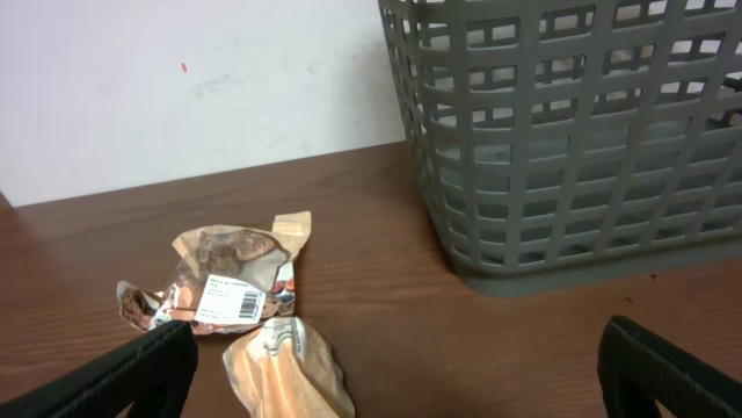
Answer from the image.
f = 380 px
Q: How much should the end effector move right or left, up or down, and forward or back to get to the pale tan packet at pixel <284, 373>?
A: 51 millimeters to the left / 110 millimeters down / 84 millimeters forward
Q: Operator question: is the barcode label at pixel <233, 301> to the gripper's left in this view? Answer yes or no.
A: yes
